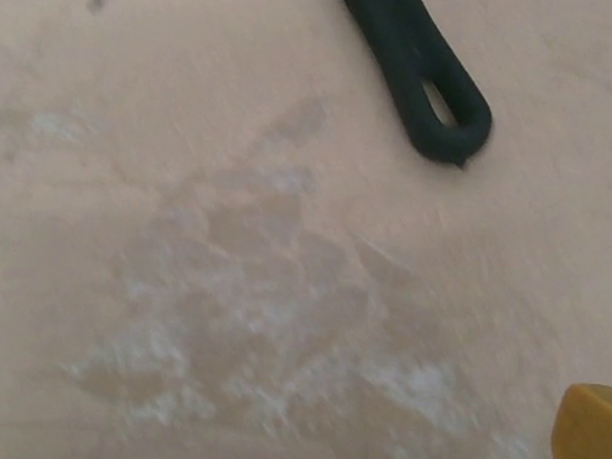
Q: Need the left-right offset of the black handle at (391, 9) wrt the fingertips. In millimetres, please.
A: Right by 43 millimetres.
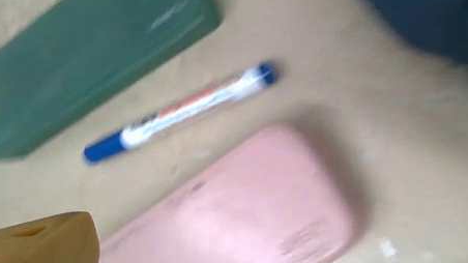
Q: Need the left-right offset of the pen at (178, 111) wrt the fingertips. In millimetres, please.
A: Left by 67 millimetres.
